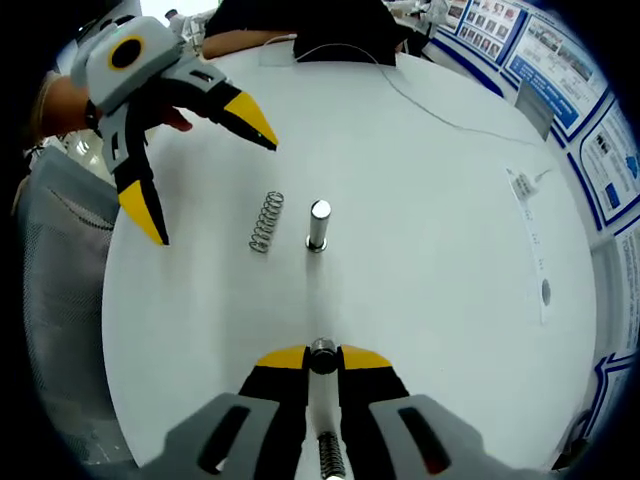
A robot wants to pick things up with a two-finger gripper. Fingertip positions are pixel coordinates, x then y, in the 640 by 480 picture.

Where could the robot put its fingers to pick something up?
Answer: [[301, 246], [333, 216]]

